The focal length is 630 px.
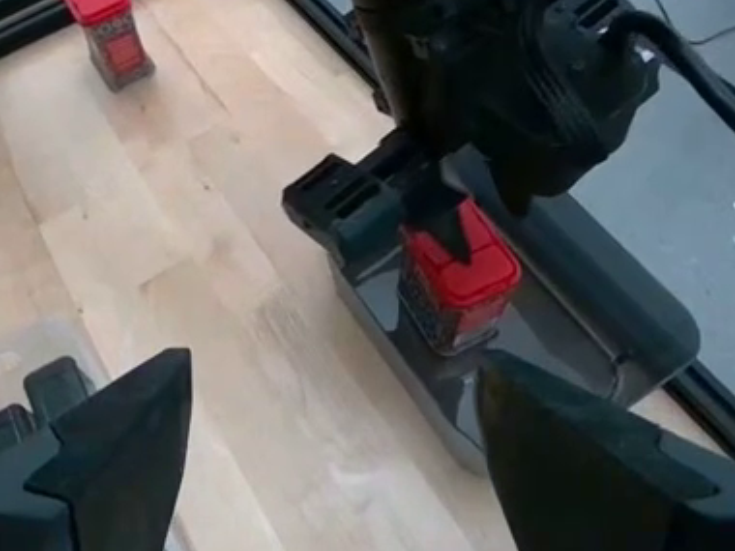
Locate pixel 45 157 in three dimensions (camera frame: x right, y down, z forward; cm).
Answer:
(-27.9, -10.2, 50.5)

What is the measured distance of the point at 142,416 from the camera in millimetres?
73

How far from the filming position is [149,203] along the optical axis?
1.589 ft

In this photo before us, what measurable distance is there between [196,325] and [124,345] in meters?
0.053

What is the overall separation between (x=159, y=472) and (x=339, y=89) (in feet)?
1.629

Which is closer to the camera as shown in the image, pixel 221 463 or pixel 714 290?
pixel 221 463

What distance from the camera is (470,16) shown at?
0.813 feet

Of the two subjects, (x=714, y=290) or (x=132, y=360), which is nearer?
(x=132, y=360)

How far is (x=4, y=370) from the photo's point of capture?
0.417 m

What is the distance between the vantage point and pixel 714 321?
1362 mm

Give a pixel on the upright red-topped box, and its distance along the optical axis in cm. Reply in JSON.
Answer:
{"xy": [459, 281], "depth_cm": 35.9}

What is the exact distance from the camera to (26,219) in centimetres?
47.6

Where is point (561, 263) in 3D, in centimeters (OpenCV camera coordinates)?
(12.7, -0.8, 44.2)

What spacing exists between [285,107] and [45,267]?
0.239 m

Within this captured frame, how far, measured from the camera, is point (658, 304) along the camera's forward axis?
37.0 centimetres

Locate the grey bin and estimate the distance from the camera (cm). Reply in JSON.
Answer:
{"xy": [639, 318], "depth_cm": 38.5}

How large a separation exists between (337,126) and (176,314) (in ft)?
0.677

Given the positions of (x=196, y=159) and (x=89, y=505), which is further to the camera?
(x=196, y=159)

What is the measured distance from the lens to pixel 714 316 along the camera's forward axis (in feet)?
4.482
